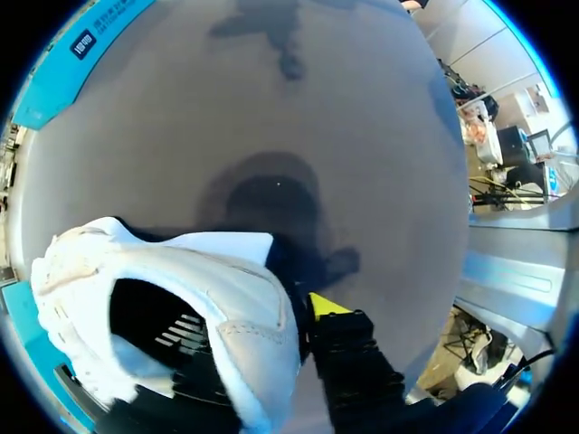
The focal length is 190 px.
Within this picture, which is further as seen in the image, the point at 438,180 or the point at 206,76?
the point at 438,180

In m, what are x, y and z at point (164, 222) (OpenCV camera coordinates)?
(-0.104, 0.001, 0.137)

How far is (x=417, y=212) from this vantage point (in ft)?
0.52

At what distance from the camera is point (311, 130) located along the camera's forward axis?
0.484 feet

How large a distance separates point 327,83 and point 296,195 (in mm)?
119

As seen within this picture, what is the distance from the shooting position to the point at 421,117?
160mm

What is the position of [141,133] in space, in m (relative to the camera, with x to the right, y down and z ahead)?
(-0.144, -0.087, 0.132)

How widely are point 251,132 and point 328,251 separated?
11.6cm

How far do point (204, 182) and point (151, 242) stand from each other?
0.07 metres

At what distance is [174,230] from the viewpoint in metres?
0.14

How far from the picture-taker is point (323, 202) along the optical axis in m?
0.15

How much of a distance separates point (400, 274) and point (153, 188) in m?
0.24

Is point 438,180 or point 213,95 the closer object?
point 213,95

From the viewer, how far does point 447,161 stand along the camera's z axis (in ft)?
0.54

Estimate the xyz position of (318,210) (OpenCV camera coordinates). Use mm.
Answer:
(24, -9, 149)

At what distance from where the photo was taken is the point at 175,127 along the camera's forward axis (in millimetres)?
136

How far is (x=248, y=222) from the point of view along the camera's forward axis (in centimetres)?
14.4

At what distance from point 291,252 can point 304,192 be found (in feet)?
0.16

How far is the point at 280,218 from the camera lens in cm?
14.6

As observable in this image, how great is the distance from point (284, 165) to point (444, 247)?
198mm
